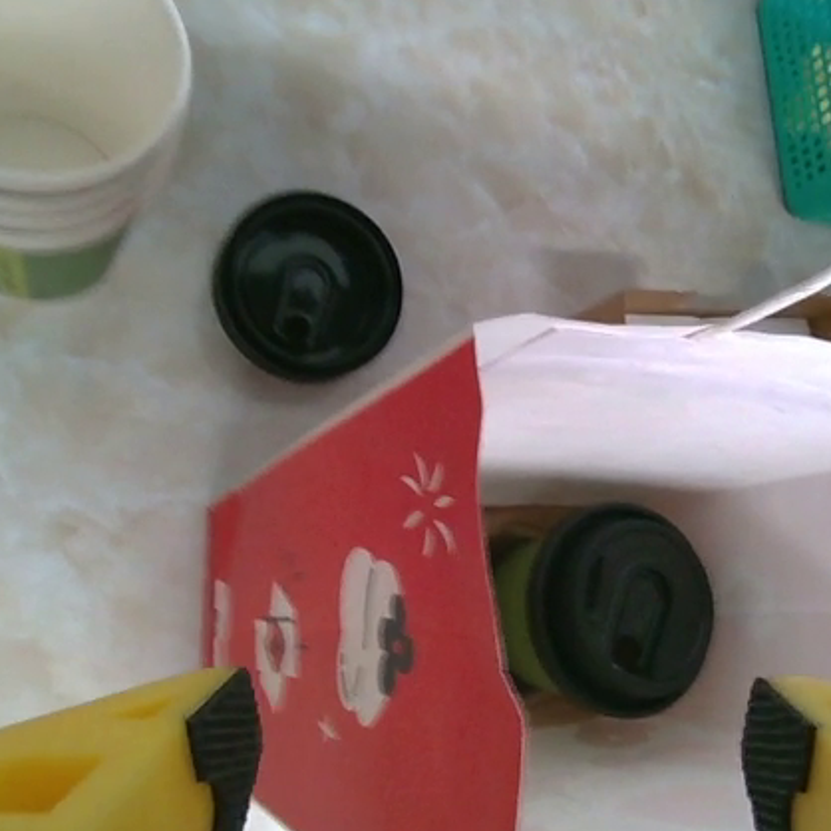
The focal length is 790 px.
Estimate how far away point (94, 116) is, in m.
0.30
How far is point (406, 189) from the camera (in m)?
0.44
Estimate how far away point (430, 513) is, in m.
0.16
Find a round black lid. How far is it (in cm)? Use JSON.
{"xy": [307, 279], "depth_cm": 38.5}
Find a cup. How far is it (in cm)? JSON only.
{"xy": [34, 62], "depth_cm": 27.5}
